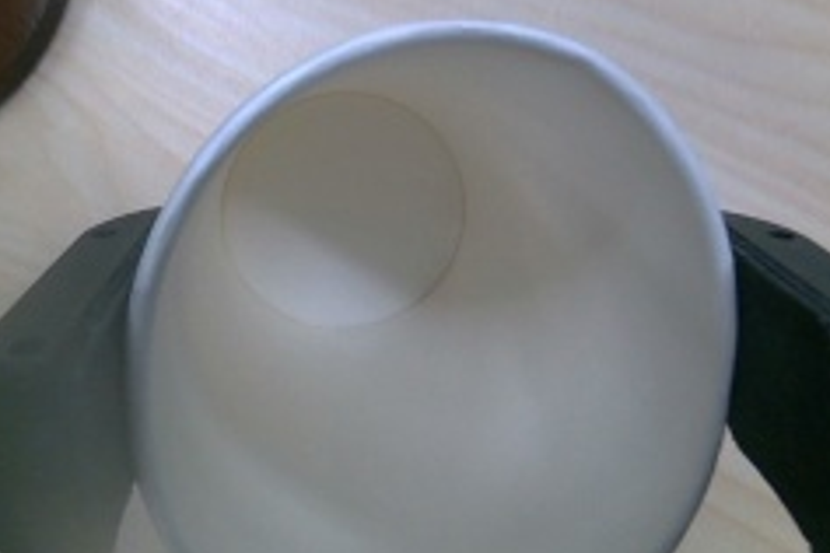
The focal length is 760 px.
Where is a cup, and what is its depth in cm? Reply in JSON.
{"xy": [432, 337], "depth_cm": 14.9}
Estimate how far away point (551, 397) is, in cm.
10.6
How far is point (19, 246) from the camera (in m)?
0.18
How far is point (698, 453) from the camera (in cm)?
8.3
